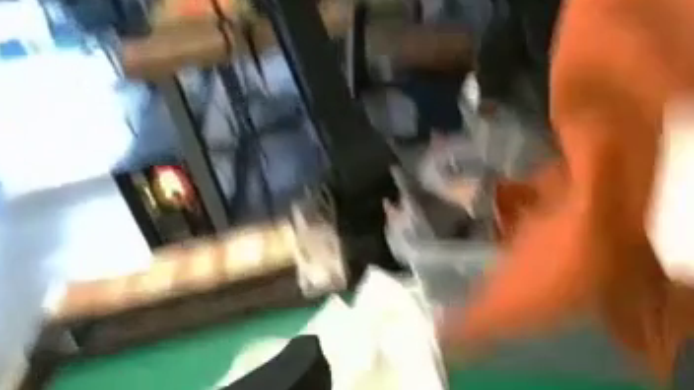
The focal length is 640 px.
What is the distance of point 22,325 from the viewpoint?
7.802 ft

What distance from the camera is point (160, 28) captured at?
2.030 metres

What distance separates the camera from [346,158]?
63.4 cm

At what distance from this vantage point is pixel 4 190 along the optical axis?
3543mm

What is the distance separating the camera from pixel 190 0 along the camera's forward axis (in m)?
2.159

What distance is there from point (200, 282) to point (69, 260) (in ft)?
7.036

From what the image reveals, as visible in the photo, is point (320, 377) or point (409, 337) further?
point (409, 337)

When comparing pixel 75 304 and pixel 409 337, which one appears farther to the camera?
pixel 75 304

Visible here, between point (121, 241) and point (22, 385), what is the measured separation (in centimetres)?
217.7

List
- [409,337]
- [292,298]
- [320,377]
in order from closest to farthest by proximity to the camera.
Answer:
[320,377] < [409,337] < [292,298]

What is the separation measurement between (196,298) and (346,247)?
19.4 centimetres

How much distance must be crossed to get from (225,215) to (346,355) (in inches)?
66.02

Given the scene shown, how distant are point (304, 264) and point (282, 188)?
5.980 ft

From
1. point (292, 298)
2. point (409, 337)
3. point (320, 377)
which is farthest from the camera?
point (292, 298)

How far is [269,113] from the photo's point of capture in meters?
3.070

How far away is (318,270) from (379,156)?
157 mm

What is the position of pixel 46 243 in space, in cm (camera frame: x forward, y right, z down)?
(289.8, -125.7, 21.5)

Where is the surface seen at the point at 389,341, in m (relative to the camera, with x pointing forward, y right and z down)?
(0.524, 0.036, 0.122)

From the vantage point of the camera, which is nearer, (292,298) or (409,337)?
(409,337)

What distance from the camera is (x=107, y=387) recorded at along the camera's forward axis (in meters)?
0.665

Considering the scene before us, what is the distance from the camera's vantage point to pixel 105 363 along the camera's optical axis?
0.699 m

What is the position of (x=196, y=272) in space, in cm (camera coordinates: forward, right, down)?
(81.0, -18.1, 9.7)

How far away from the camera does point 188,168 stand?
2177mm
